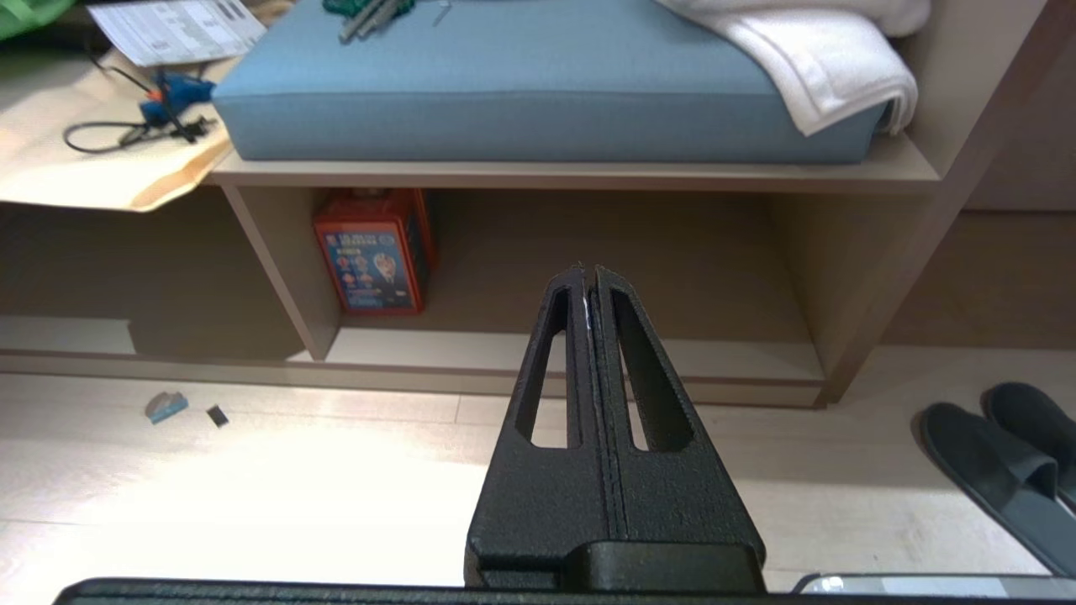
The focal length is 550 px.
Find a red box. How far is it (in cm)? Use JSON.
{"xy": [371, 232], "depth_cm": 81.5}
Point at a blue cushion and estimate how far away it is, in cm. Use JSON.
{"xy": [540, 81], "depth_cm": 56.2}
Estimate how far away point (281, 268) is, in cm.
73.8
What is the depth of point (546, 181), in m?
0.602
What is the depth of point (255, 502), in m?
0.787
